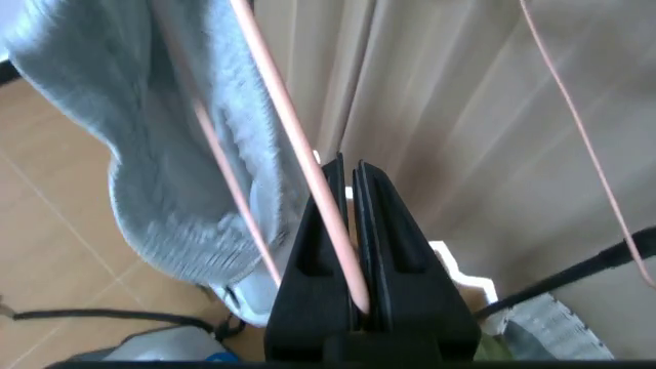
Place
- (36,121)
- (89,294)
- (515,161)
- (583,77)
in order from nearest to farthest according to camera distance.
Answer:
(583,77) < (515,161) < (89,294) < (36,121)

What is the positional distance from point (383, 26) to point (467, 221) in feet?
2.062

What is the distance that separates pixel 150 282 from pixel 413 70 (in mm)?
985

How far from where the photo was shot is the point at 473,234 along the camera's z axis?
3.432 feet

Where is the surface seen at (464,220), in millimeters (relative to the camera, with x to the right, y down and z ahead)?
(428, 104, 1024)

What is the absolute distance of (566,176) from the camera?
719 millimetres

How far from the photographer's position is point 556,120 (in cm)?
65.0

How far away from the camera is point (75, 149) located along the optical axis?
48.91 inches

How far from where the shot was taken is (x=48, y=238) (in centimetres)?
108.1

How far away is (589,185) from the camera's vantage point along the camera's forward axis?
2.279ft

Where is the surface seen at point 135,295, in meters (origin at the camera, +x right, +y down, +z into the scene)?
(-0.585, 0.334, 1.023)

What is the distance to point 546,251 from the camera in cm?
90.2

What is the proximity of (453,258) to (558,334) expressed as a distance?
17.55 inches

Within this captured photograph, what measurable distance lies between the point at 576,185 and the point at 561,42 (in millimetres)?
318

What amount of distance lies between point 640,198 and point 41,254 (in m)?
1.602

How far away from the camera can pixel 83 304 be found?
1.000m

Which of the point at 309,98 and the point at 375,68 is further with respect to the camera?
the point at 309,98

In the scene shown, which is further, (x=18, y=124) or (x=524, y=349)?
(x=18, y=124)

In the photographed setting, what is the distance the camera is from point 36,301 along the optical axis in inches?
39.03

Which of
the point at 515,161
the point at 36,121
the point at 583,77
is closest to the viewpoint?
the point at 583,77

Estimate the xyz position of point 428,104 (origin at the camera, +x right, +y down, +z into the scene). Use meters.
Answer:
(0.245, -0.197, 0.790)

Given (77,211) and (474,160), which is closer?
(474,160)

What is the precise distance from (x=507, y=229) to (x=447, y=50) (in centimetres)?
54.2
